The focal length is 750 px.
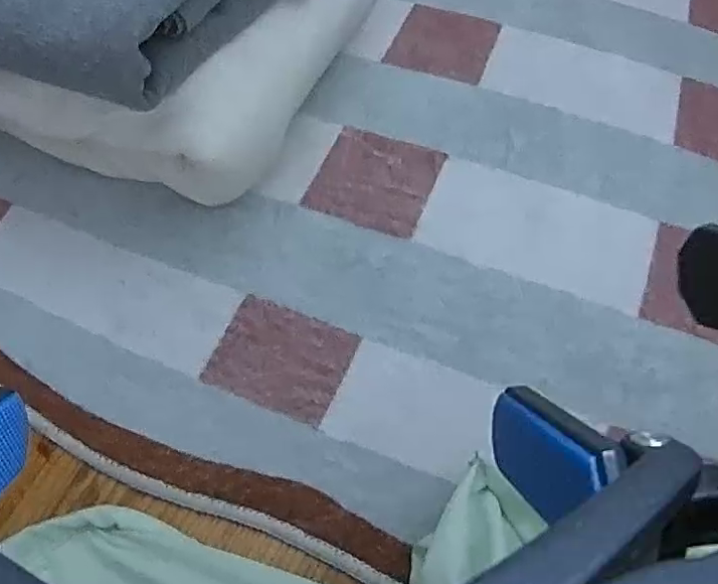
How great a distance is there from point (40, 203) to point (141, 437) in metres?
0.177

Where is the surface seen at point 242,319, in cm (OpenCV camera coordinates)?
(-6.4, 1.5, 41.0)

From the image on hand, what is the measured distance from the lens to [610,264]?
0.420 m

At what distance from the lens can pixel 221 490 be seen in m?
0.353

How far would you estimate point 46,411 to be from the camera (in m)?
0.382

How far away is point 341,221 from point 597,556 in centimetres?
37.4

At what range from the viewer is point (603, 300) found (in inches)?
16.05

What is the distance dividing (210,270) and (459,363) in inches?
5.95

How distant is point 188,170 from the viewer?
1.316 ft

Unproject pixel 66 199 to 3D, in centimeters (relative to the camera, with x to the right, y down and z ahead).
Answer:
(-18.5, -5.8, 44.8)

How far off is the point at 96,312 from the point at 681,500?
0.376m

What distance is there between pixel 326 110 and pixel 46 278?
20.9cm

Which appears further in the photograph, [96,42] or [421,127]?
[421,127]

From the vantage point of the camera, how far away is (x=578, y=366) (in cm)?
38.7

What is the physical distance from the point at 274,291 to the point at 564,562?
35.1cm

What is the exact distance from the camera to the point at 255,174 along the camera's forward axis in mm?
419

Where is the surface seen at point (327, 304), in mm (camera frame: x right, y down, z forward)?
(-17, 7, 414)

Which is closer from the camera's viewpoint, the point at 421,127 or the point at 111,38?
the point at 111,38

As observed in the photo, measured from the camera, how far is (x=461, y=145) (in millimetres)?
468

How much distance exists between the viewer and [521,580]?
0.243ft
